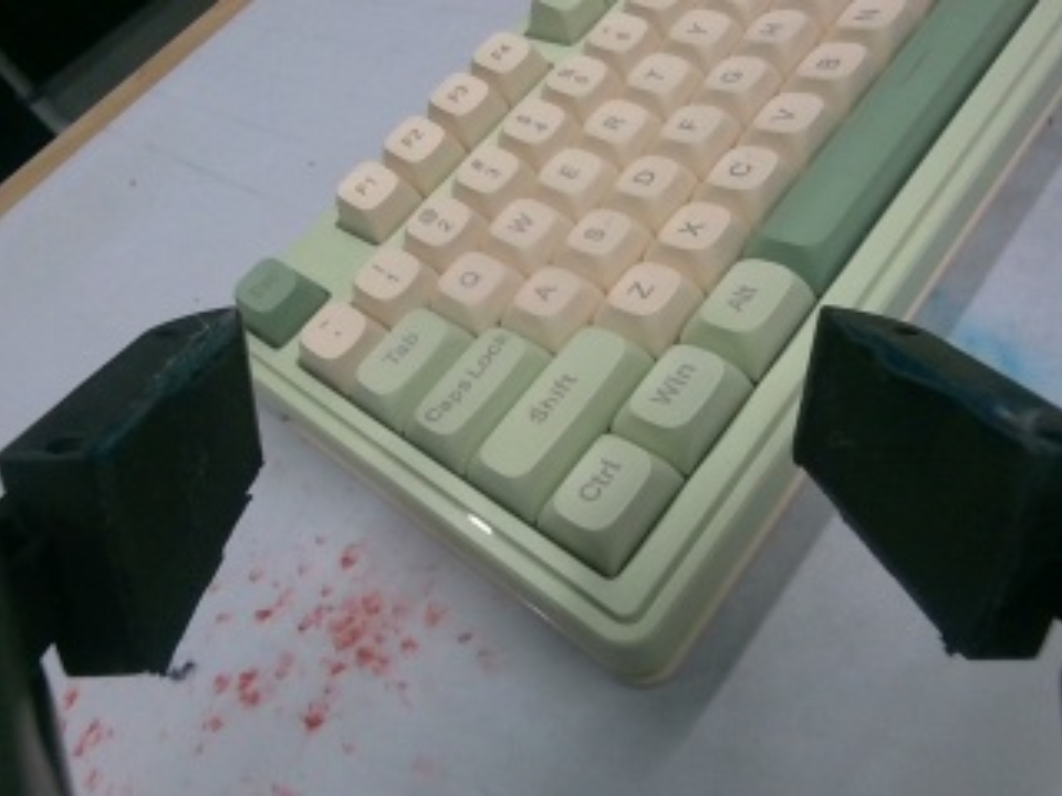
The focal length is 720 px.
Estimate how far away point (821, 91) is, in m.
0.165
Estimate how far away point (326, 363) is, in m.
0.164
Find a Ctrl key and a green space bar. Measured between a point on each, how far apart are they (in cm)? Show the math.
Ctrl key: at (615, 492), depth ≈ 12.6 cm
Green space bar: at (824, 213), depth ≈ 14.5 cm
Gap in the image plane ≈ 7.1 cm
Depth gap = 14.5 - 12.6 = 1.9 cm
Straight-line distance = √(gap in the image plane² + depth gap²) = √(7.1² + 1.9²) = 7.3 cm
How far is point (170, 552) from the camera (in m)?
0.079
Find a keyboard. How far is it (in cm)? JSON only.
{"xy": [685, 170], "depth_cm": 16.4}
